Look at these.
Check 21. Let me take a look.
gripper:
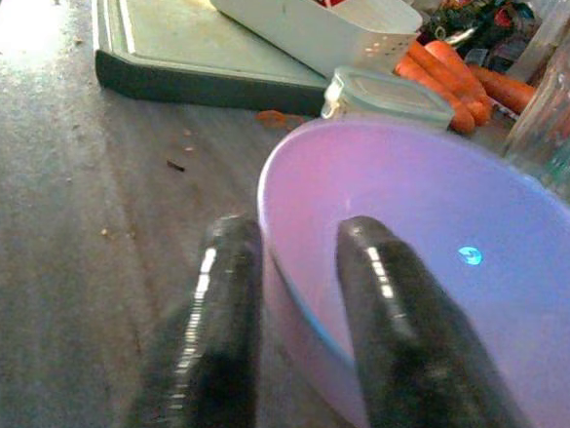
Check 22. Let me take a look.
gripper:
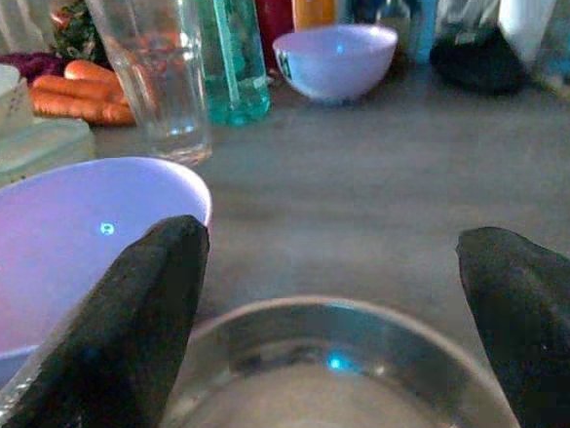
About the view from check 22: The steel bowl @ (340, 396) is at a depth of 161 mm.
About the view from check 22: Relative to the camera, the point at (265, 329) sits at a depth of 173 mm.
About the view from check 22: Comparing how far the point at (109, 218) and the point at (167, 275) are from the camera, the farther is the point at (109, 218).
